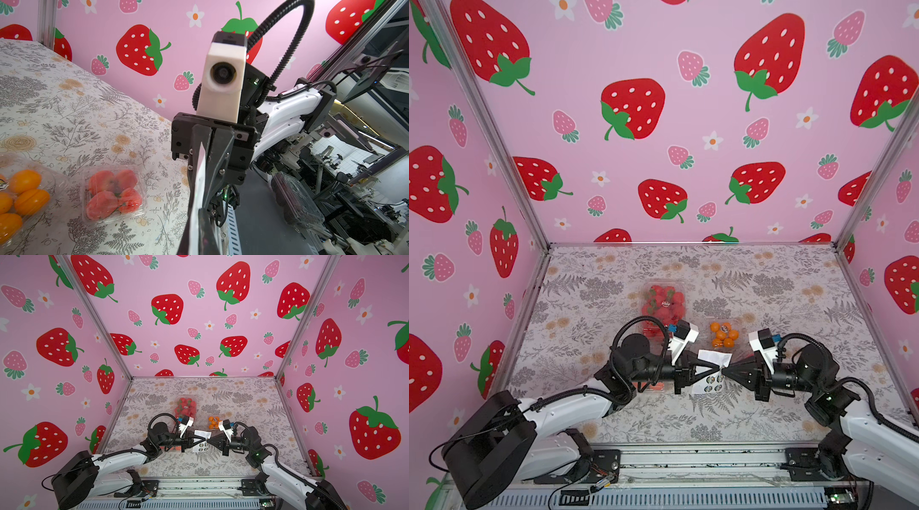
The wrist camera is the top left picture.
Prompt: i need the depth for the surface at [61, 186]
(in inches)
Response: 9.2

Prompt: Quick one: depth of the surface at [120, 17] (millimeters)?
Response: 525

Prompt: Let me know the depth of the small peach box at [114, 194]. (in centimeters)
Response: 24.4

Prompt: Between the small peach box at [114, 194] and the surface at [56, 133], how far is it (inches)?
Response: 8.0

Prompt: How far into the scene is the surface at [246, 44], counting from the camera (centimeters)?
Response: 13.9

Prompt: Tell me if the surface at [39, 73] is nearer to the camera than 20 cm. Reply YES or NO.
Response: NO

